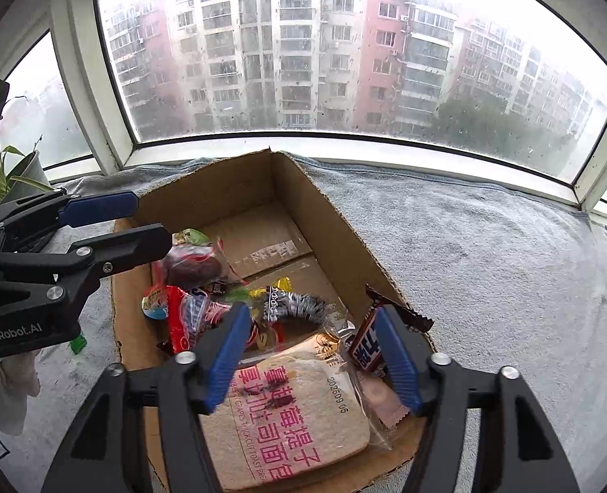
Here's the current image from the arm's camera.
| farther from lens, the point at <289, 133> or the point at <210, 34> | The point at <289, 133> |
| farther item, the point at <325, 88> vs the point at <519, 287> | The point at <325, 88> |
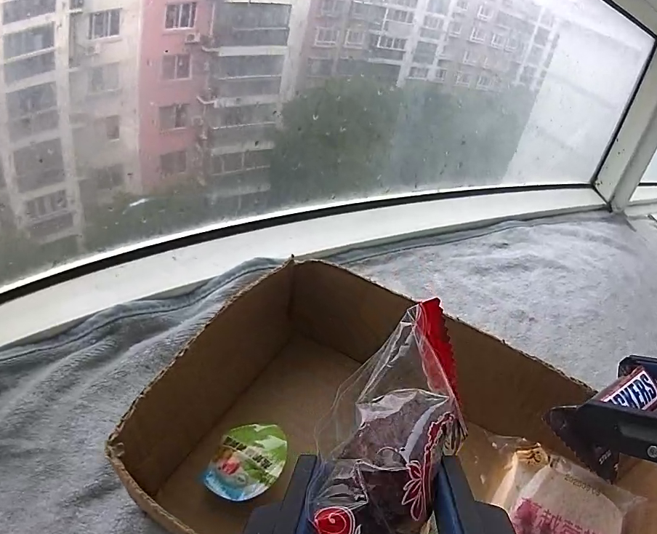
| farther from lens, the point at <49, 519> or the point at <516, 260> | The point at <516, 260> |
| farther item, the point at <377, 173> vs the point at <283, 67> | The point at <377, 173> |
